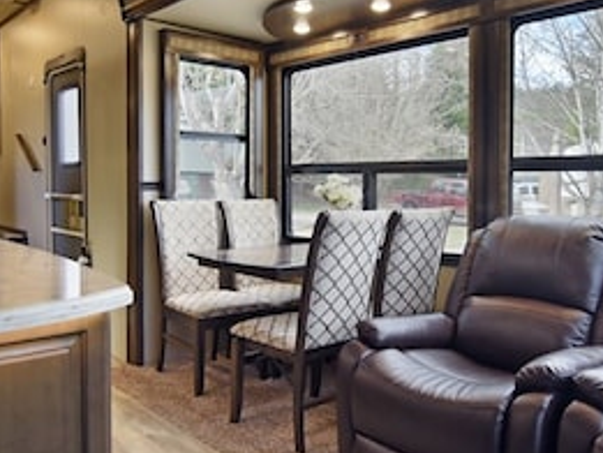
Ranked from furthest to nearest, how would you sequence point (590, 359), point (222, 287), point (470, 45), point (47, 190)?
point (47, 190), point (222, 287), point (470, 45), point (590, 359)

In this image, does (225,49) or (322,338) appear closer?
(322,338)

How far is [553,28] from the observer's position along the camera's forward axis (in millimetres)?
3258

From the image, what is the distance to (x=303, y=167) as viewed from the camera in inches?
181

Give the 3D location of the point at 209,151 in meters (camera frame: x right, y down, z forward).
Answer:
(-0.68, -0.55, 4.50)

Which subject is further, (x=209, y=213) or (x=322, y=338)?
(x=209, y=213)

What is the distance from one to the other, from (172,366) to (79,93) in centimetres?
213

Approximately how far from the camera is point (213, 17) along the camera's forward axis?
3972mm

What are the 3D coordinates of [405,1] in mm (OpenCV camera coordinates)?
(611, -1332, 3634)

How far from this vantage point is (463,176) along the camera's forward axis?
3.69m

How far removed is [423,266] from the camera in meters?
3.25

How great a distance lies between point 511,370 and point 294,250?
1.48 m

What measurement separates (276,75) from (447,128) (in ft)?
5.02

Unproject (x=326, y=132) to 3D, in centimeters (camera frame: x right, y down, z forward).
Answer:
(18, -68, 447)

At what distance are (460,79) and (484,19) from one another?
370 millimetres

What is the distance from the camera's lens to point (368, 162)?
4.21 m

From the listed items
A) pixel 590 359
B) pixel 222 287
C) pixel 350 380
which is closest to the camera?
pixel 590 359

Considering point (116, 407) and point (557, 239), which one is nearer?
point (557, 239)

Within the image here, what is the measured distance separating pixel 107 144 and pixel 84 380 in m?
3.16

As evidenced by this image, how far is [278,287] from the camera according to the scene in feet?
13.3

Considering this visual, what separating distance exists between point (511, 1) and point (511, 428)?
2.32 metres

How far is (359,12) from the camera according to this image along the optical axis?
3837 mm

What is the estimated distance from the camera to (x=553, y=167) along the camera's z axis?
327 centimetres
